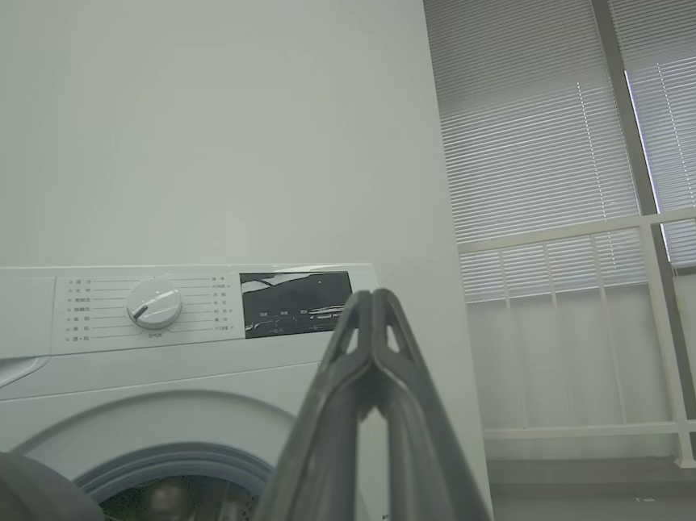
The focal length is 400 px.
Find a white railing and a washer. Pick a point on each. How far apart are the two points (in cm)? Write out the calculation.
White railing: at (677, 427), depth ≈ 149.9 cm
Washer: at (124, 372), depth ≈ 42.5 cm
Offset across the image ≈ 151.9 cm
Depth offset = 149.9 - 42.5 = 107.4 cm
Distance = √(offset across the image² + depth offset²) = √(151.9² + 107.4²) = 186.0 cm
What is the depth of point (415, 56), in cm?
132.6
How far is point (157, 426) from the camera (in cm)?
43.4
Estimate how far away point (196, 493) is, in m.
0.446
